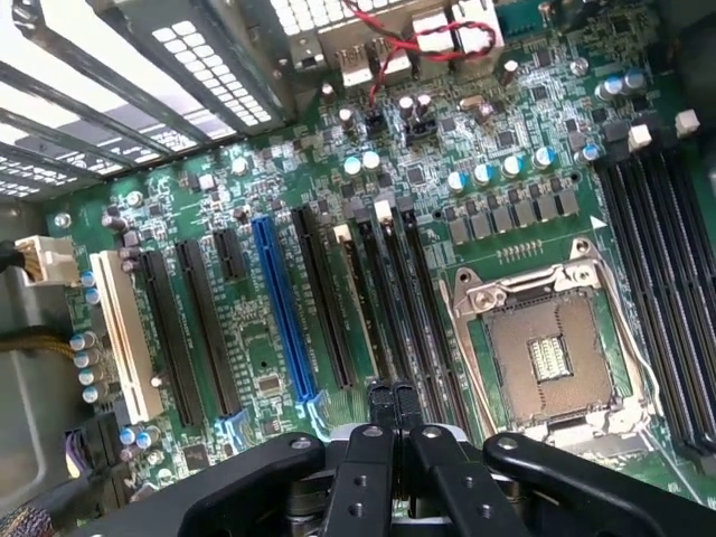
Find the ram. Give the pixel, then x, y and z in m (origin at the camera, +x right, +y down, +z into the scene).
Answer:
(361, 309), at (0.002, 0.017, 0.214)

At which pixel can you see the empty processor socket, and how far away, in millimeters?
[549,351], 207 millimeters

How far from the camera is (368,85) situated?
0.681ft

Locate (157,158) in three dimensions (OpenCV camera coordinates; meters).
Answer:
(-0.100, -0.058, 0.220)

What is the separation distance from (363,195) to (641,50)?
14.7cm

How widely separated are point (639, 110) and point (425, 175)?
0.339ft

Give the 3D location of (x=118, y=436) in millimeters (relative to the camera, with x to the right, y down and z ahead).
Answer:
(-123, 84, 224)

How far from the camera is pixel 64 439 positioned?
0.214m

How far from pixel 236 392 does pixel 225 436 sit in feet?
0.079

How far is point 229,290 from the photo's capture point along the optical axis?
0.224 meters

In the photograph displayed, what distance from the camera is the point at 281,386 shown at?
0.221 metres

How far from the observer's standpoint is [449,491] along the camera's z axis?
0.268 feet

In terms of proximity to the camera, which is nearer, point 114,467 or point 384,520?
point 384,520

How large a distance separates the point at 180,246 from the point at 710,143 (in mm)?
249

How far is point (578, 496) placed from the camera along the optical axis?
0.086 meters

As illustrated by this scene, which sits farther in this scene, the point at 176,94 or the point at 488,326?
the point at 488,326

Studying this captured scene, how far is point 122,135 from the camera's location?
18.6 centimetres

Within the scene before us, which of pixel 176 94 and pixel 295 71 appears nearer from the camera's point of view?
pixel 176 94

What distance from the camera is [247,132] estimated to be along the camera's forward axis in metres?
0.217
